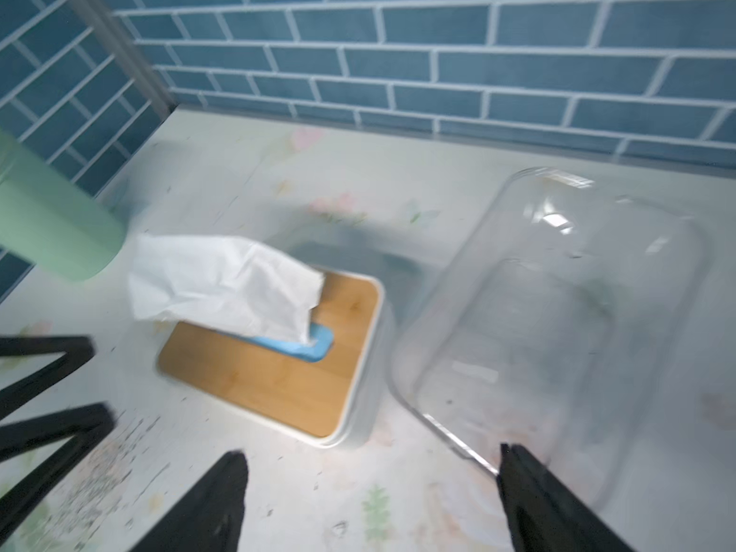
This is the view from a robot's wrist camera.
Measured from the gripper's fingertips, the farther of the lid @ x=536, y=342 and the tissue box @ x=315, y=401 is the lid.
For the white tissue paper @ x=226, y=284 to get to the lid, it must be dragged across the image to the right.
Looking at the image, the white tissue paper @ x=226, y=284 is positioned relative to the tissue box @ x=315, y=401 in this vertical direction: up.
